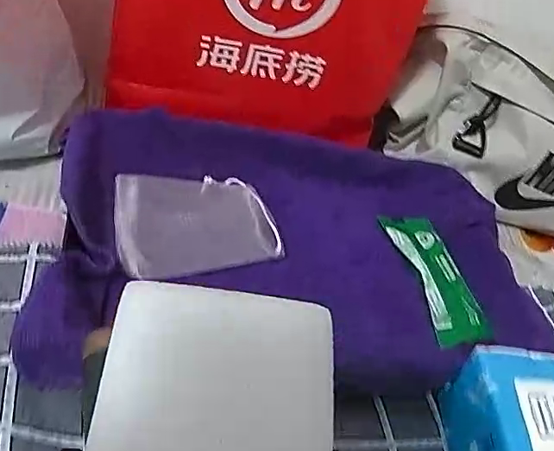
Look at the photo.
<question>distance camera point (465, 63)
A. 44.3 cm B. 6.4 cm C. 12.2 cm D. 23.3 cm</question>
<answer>A. 44.3 cm</answer>
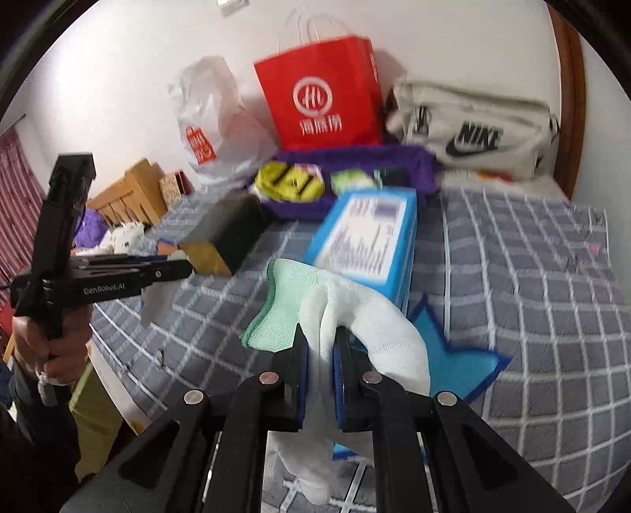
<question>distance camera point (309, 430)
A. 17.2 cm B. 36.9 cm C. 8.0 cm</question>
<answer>C. 8.0 cm</answer>
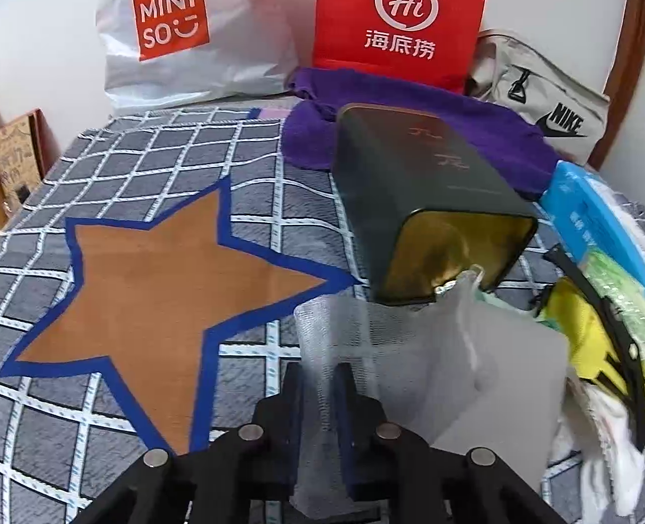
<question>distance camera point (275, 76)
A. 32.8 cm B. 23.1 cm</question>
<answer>A. 32.8 cm</answer>
